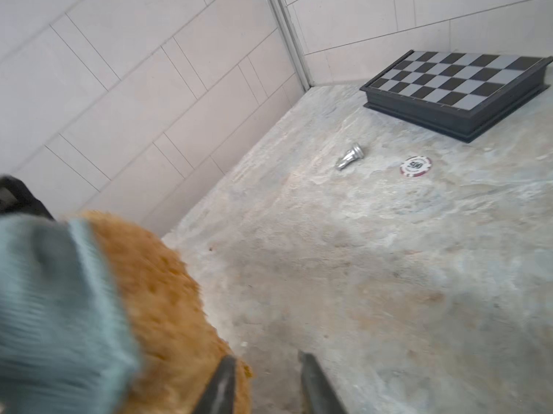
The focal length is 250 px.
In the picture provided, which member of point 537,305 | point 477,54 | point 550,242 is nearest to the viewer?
point 537,305

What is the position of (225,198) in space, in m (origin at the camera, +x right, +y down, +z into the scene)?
(-0.129, -0.015, 0.608)

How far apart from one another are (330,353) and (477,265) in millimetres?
179

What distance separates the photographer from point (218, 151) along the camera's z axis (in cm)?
74.2

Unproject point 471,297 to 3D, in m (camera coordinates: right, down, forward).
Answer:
(0.194, 0.085, 0.253)

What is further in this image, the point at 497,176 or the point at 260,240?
the point at 260,240

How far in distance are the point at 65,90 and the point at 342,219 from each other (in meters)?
0.621

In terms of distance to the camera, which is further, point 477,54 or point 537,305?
point 477,54

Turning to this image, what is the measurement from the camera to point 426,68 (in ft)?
1.584

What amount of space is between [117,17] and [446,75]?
2.149 feet

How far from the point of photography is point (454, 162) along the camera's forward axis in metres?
0.368

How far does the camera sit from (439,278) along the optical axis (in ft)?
0.908

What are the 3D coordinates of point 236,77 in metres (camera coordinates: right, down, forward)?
(-0.115, -0.336, 0.719)

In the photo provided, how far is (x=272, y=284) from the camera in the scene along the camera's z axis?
374 mm

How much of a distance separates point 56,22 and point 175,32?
22.9 centimetres

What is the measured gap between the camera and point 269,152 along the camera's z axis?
652mm

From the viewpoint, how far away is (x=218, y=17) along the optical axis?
0.658 m

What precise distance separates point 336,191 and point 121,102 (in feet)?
1.739

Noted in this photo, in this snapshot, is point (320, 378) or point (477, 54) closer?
point (320, 378)

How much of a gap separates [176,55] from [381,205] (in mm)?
585

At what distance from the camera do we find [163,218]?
0.699 metres

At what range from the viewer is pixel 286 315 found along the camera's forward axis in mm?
329

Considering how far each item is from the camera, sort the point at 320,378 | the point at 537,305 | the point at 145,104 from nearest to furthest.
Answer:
the point at 320,378 → the point at 537,305 → the point at 145,104
